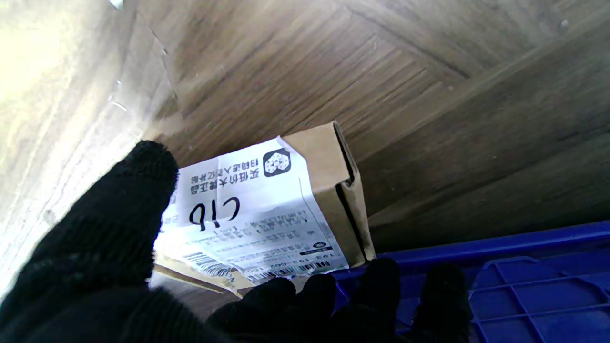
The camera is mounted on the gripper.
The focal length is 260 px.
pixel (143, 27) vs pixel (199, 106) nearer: pixel (143, 27)
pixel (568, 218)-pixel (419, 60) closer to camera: pixel (419, 60)
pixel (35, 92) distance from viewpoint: 108 mm
